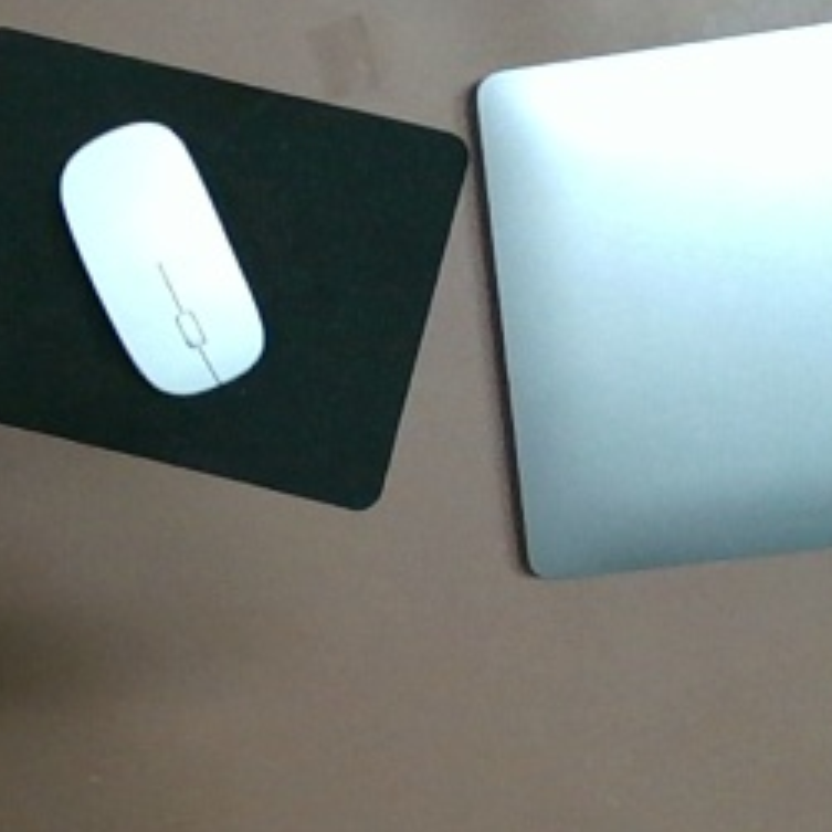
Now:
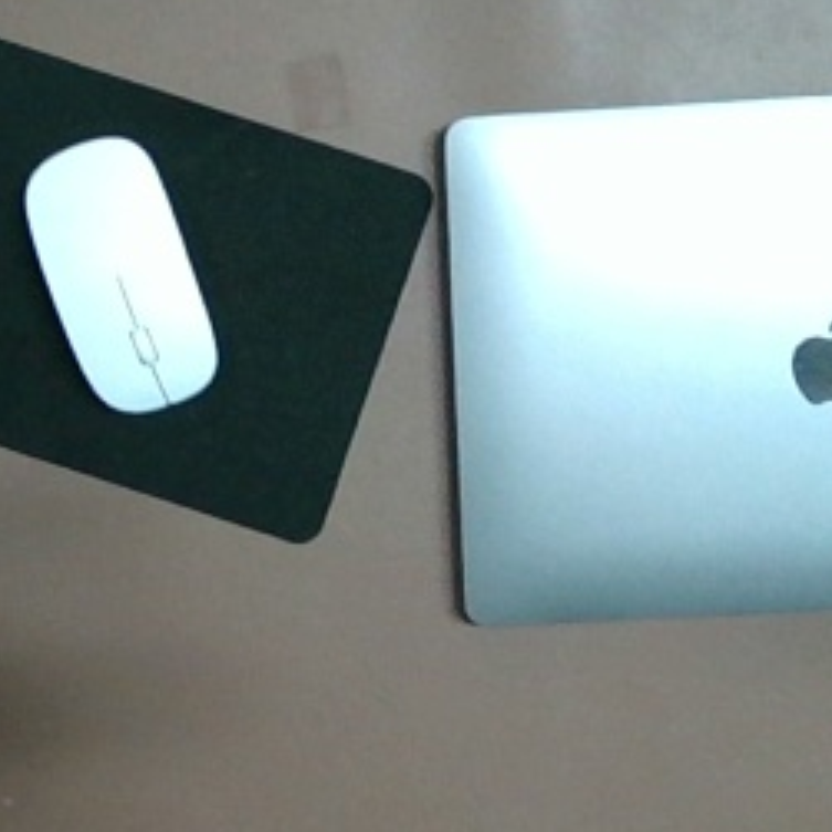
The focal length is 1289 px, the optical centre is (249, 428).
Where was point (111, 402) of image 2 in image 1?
[161, 386]
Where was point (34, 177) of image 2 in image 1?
[68, 168]
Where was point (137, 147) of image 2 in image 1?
[168, 130]
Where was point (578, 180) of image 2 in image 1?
[616, 126]
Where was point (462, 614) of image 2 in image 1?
[526, 569]
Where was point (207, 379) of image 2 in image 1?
[255, 356]
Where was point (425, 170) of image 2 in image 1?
[460, 128]
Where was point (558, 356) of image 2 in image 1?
[606, 305]
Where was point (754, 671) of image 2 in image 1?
[824, 604]
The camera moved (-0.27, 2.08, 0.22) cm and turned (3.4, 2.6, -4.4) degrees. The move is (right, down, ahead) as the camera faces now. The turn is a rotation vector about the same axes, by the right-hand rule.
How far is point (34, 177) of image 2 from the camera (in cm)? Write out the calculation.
Match in image 1: (68, 168)
Lens distortion: small
With the camera's turn undone = (68, 168) rotated by (-3.4, -2.6, 4.4) degrees = (28, 230)
Disparity in y = 230 - 177 = 53 px
Pixels from centre = 230 - 428 = -198 px
Depth = (focal length × move down - pixels from centre × move ahead) / disparity = (1289 × 2.08 - (-198) × 0.22) / 53 = (2681.12 - (-43.56)) / 53 = 2724.68 / 53 = 51.4 cm
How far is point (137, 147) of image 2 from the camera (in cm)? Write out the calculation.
Match in image 1: (168, 130)
Lens distortion: small
With the camera's turn undone = (168, 130) rotated by (-3.4, -2.6, 4.4) degrees = (130, 201)
Disparity in y = 201 - 147 = 54 px
Pixels from centre = 201 - 428 = -227 px
Depth = (focal length × move down - pixels from centre × move ahead) / disparity = (1289 × 2.08 - (-227) × 0.22) / 54 = (2681.12 - (-49.94)) / 54 = 2731.06 / 54 = 50.6 cm
